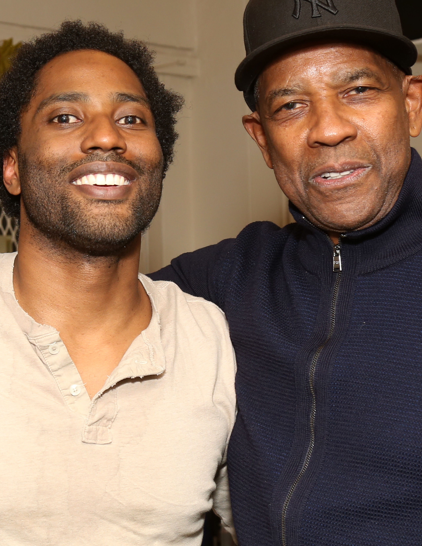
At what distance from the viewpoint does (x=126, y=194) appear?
1537mm

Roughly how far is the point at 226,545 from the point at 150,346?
2222mm

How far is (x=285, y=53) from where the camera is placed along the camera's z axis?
5.06 ft

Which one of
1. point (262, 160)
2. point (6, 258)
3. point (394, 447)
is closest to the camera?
point (394, 447)

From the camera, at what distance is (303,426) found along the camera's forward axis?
1391mm

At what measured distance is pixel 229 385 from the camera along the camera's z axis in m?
1.54

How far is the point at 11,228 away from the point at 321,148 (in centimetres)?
223

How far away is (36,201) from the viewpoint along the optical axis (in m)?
1.55

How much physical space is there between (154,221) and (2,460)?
260 centimetres

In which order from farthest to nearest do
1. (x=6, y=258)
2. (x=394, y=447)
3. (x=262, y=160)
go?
1. (x=262, y=160)
2. (x=6, y=258)
3. (x=394, y=447)

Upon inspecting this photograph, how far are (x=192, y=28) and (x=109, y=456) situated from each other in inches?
116

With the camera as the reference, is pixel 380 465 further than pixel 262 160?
No

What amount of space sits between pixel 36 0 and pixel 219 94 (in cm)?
84

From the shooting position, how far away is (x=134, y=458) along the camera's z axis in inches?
54.1

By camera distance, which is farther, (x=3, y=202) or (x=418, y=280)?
(x=3, y=202)

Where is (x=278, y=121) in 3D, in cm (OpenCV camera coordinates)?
(11, -25, 155)

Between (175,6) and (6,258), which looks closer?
(6,258)

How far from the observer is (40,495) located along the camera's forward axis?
4.28ft

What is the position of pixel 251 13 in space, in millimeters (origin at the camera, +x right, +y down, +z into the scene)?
(70, -454, 1619)

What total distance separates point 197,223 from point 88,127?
2.45 meters

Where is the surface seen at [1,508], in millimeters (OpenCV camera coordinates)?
(-303, 339, 1286)

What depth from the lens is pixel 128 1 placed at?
12.4 ft

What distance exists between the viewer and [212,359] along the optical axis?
153cm
